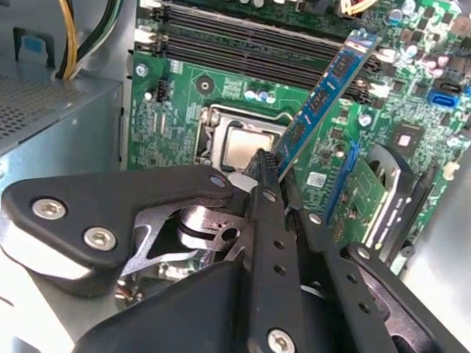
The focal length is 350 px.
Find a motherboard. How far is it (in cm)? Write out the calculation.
Pixel: (229, 61)
Opposite edges: (136, 27), (464, 154)
Size in pixels = sqrt((464 - 136)**2 + (154 - 27)**2) = 352 px
Real size ~ 24.0 cm
Depth = focal length * real size / size in pixels = 350 * 24.0 / 352 = 23.9 cm
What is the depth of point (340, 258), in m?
0.106
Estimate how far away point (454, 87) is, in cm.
22.3
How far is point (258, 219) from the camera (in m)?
0.109
